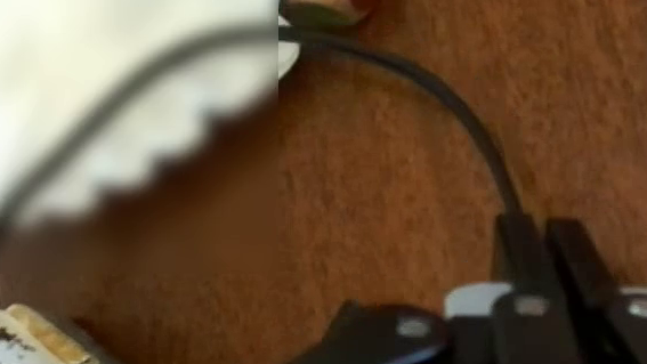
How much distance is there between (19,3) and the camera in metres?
0.23

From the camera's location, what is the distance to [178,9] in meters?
0.22

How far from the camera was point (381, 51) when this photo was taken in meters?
0.23

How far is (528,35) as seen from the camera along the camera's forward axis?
0.21 m

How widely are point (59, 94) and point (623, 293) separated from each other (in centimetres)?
16.2

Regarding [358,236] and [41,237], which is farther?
[41,237]

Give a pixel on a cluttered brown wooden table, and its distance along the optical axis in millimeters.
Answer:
(388, 170), 227 millimeters

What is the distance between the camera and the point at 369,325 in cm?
12.0

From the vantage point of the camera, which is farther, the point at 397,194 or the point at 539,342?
the point at 397,194

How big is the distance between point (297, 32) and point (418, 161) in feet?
0.17

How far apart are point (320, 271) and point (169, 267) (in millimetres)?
52

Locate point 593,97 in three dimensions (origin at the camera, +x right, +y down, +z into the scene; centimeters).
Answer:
(6.7, -2.1, 20.4)

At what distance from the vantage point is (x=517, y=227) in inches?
6.20

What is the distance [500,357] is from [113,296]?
0.18 m

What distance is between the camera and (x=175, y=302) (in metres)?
0.25

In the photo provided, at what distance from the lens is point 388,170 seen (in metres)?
0.23

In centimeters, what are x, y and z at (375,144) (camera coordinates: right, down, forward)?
(1.5, -1.0, 23.0)

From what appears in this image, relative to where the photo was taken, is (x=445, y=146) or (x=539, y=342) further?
(x=445, y=146)
